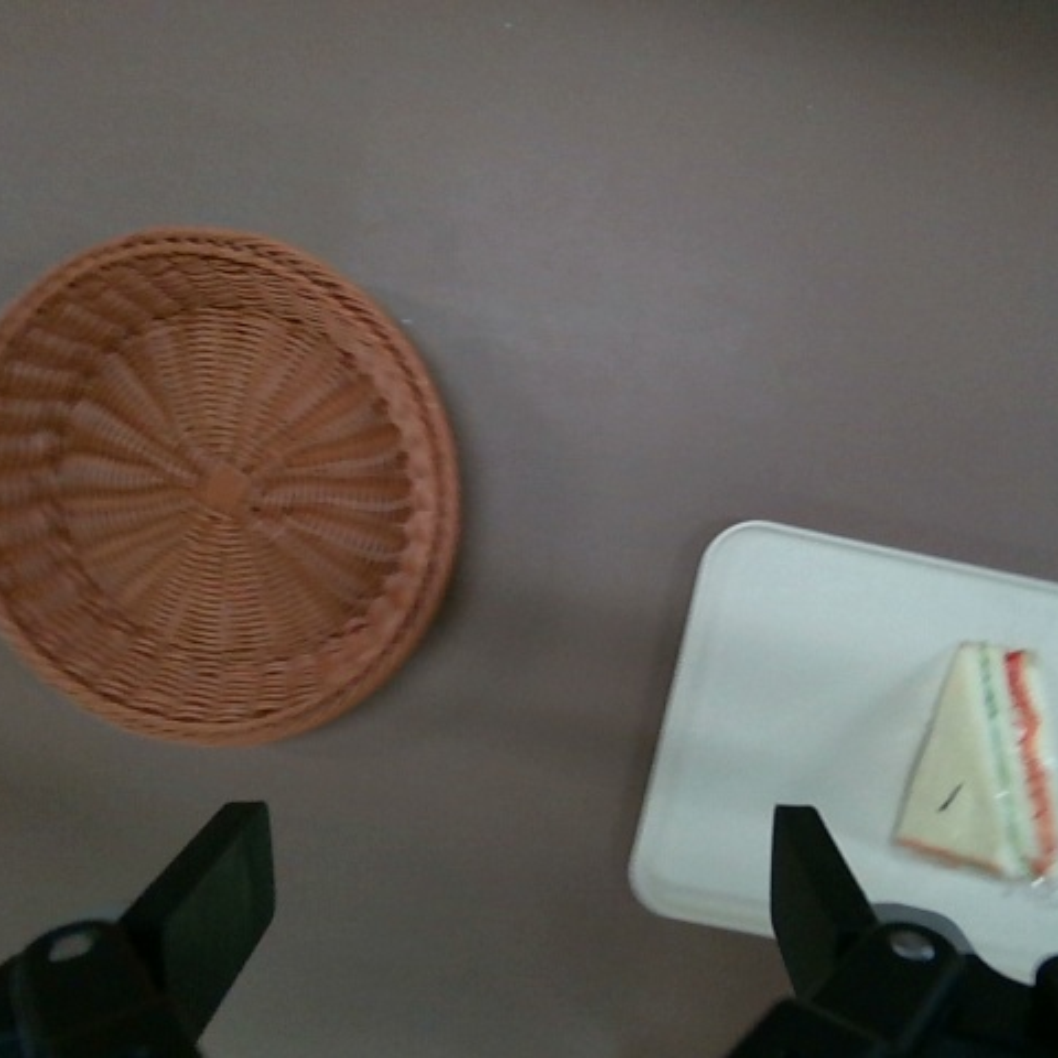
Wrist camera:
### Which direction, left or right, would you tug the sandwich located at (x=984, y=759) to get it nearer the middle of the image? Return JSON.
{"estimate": "left"}

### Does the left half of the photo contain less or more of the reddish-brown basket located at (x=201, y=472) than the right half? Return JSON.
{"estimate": "more"}

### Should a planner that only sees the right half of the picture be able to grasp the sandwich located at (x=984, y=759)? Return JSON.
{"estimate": "yes"}

